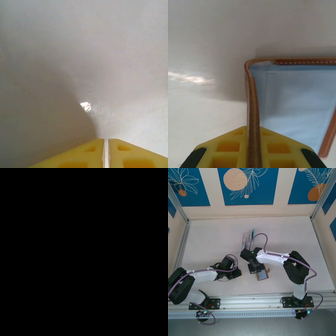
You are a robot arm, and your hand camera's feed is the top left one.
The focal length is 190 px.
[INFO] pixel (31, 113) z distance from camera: 7.5 cm
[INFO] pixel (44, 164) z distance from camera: 7.0 cm
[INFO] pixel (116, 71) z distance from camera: 9.2 cm
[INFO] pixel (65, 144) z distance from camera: 8.8 cm
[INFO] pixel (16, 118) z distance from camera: 7.3 cm
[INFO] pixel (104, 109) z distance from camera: 9.4 cm
